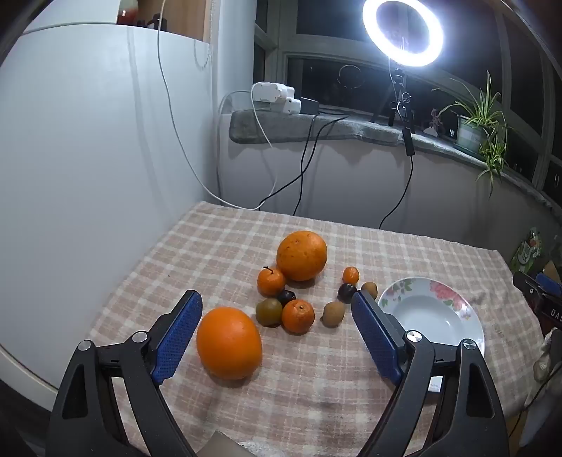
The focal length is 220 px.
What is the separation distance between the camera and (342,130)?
0.447 meters

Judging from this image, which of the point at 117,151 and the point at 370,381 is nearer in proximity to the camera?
the point at 370,381

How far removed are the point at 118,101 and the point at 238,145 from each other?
35.5 cm

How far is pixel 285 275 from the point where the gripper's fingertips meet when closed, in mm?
167

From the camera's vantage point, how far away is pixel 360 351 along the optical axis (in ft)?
0.692

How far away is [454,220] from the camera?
50.1 centimetres

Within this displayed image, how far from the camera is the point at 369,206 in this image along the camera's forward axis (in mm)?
552

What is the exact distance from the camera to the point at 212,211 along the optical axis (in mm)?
448

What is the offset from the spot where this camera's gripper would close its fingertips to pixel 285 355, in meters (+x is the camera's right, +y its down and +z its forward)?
(0.010, 0.099, 0.079)

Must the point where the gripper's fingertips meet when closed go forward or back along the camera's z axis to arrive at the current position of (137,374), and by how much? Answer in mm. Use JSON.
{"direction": "back", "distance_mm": 84}

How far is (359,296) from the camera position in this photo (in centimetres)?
9.8

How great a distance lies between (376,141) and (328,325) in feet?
1.400

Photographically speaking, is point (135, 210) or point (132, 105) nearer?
point (132, 105)

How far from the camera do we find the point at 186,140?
1.326ft

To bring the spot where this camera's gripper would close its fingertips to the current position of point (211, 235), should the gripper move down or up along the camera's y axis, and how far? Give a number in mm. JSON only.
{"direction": "up", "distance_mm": 32}

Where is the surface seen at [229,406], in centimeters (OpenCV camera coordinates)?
(-4.6, 16.8, 15.7)

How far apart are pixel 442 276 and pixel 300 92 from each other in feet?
3.972

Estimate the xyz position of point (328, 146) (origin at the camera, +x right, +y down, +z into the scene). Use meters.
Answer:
(0.126, -0.212, 0.488)

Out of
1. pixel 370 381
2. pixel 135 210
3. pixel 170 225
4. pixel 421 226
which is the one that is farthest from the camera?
pixel 421 226

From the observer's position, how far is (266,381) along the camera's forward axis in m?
0.184

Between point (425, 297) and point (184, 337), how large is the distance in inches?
12.25

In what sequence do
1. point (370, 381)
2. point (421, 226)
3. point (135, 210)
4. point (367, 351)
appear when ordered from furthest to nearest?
point (421, 226)
point (135, 210)
point (367, 351)
point (370, 381)

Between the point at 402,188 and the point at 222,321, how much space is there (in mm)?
537

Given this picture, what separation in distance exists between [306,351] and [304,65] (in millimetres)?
1336

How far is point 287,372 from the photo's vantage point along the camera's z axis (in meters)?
0.194

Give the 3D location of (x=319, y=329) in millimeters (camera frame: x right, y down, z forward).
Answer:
(52, 116, 239)
